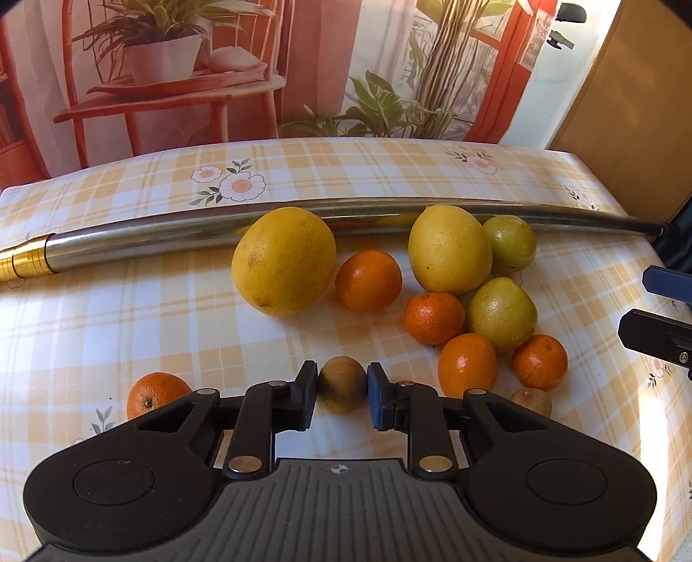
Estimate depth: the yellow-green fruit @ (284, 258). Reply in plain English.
15.4 centimetres from the camera.

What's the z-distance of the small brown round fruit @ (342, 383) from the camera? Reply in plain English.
It's 13.8 centimetres away.

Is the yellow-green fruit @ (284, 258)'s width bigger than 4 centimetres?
Yes

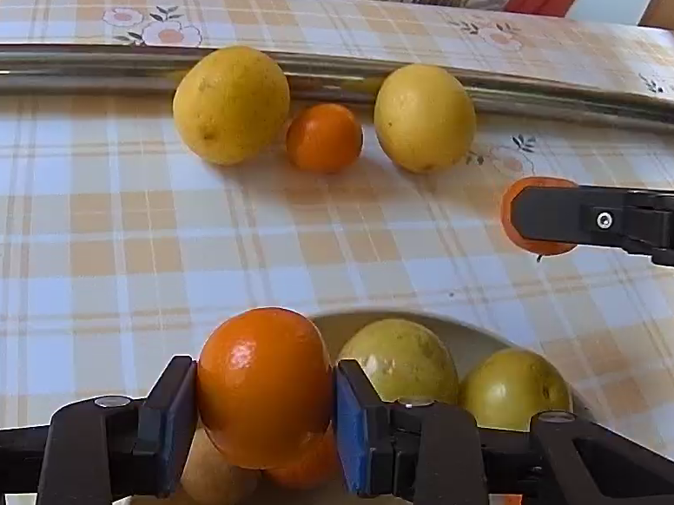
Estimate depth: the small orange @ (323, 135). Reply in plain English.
32.0 centimetres from the camera.

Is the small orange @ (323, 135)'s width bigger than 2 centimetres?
Yes

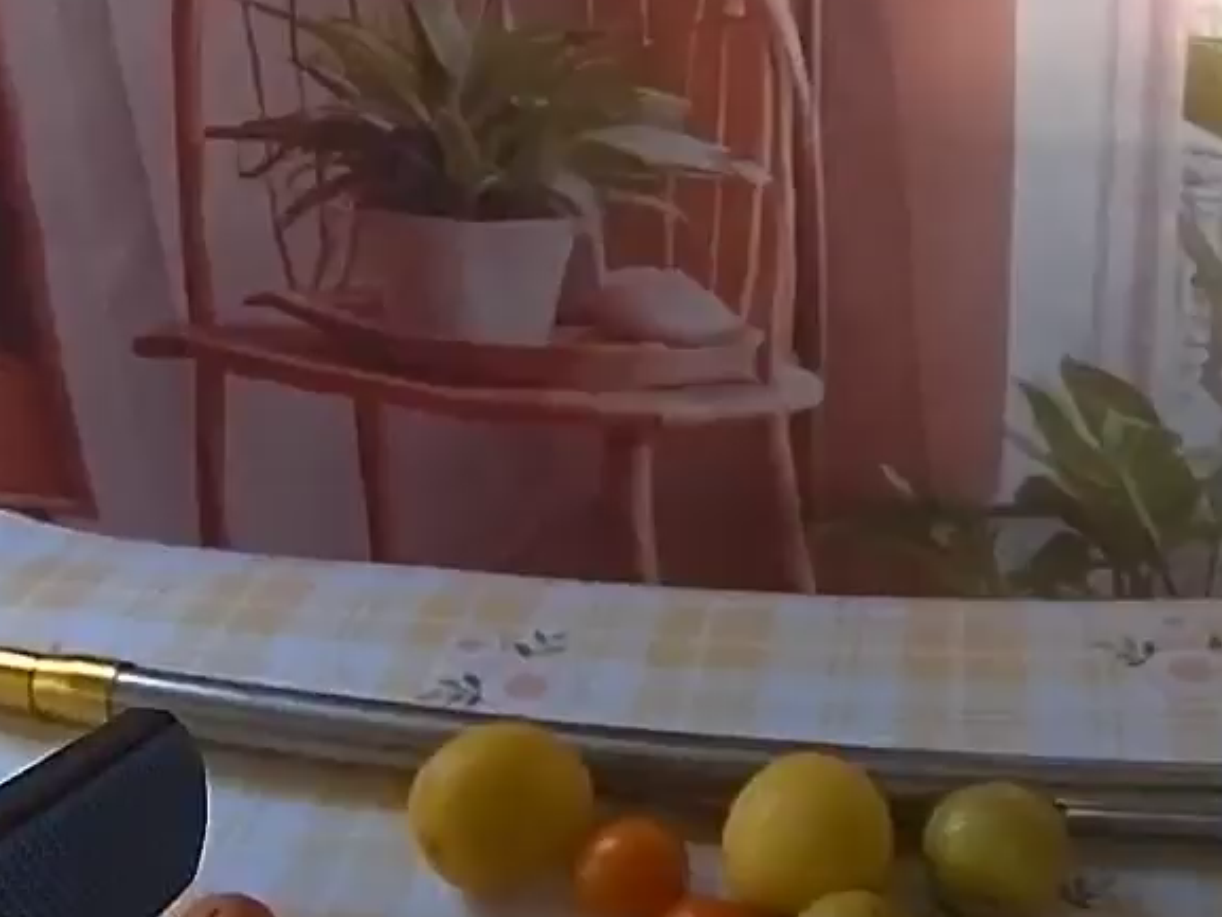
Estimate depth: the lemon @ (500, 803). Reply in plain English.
49.7 centimetres from the camera.

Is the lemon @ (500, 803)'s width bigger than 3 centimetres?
Yes

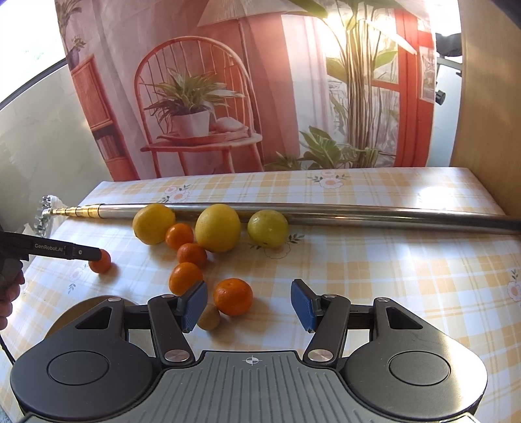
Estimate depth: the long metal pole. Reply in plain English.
28.9 centimetres from the camera.

